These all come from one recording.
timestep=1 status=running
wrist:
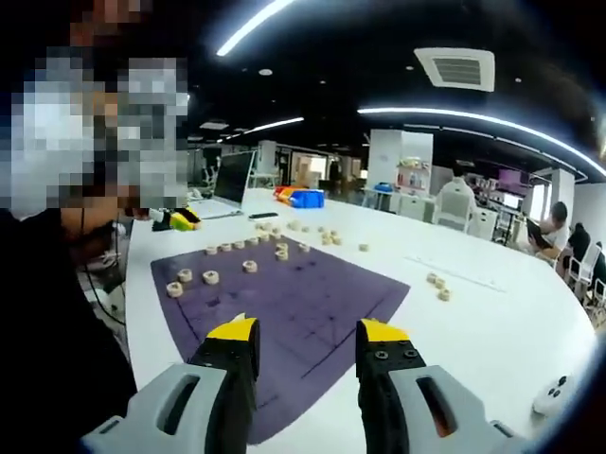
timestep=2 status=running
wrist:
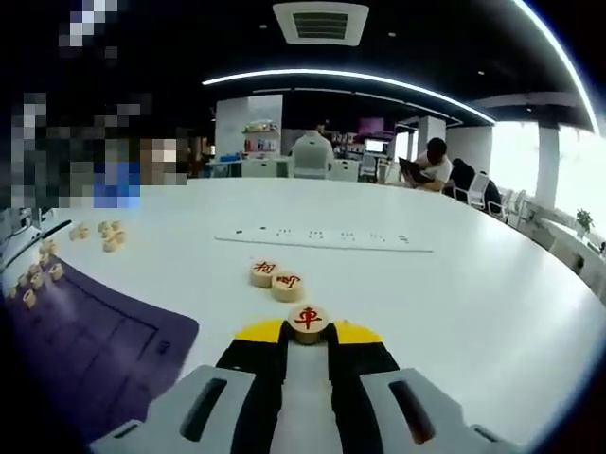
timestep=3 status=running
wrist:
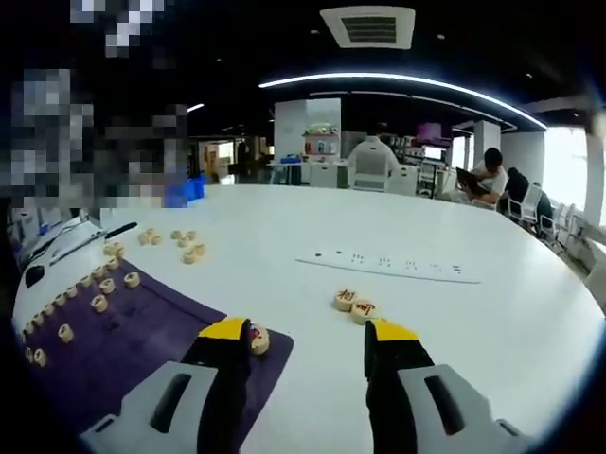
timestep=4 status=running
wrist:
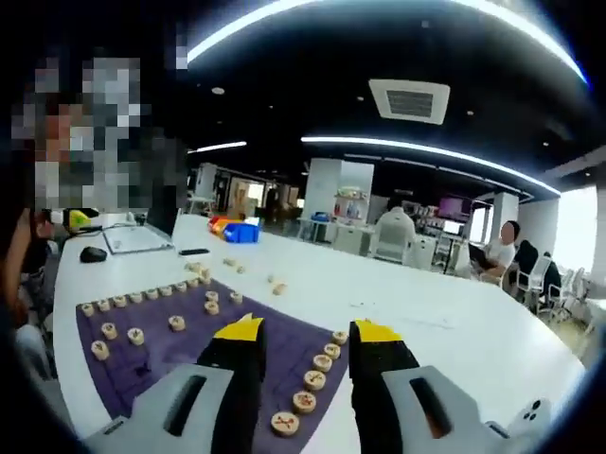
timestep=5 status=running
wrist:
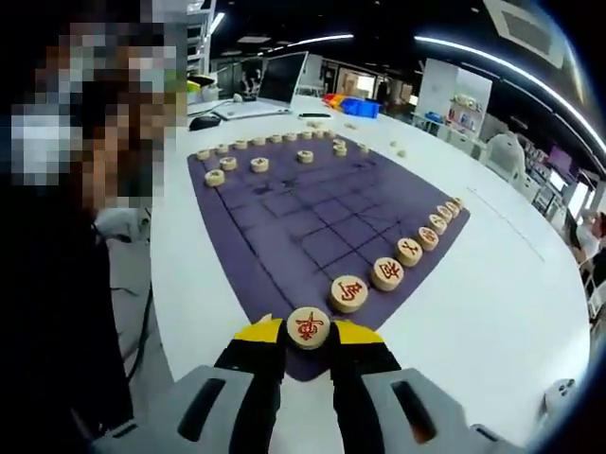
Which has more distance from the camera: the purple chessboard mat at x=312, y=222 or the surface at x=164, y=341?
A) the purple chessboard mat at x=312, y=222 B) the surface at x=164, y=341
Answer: A
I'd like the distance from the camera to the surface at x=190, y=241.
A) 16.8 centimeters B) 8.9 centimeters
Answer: A
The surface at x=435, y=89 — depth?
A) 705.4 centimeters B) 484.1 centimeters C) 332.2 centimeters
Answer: C
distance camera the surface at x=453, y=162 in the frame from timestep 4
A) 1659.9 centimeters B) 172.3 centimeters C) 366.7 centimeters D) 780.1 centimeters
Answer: C
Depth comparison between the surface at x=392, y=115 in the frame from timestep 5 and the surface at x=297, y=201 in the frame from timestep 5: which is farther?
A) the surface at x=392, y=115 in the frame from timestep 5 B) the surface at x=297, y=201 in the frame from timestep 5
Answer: A
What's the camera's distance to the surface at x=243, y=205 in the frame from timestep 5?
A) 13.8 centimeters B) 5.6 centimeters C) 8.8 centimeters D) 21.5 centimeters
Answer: D
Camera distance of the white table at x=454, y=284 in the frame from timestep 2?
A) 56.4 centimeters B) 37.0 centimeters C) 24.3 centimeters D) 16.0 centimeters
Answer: D
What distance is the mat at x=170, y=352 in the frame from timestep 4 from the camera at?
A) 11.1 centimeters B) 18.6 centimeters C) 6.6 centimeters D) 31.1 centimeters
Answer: B
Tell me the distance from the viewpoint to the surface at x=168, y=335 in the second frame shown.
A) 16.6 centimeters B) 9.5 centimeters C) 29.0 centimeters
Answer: B
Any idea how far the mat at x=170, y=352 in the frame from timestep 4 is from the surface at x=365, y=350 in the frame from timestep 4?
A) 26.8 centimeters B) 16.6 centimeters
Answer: A
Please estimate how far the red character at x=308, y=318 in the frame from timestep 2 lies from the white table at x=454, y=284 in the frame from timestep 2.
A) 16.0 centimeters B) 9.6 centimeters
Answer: A
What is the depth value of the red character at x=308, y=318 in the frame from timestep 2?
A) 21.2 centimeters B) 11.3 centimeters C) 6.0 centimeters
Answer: B
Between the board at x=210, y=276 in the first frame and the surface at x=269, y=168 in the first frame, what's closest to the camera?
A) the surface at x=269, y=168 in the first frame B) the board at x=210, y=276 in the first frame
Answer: B
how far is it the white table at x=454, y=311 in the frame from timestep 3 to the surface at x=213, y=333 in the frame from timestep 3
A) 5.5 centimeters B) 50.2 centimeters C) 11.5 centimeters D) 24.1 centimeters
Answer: D
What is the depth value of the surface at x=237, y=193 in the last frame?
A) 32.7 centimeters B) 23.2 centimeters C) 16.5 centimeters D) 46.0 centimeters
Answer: B
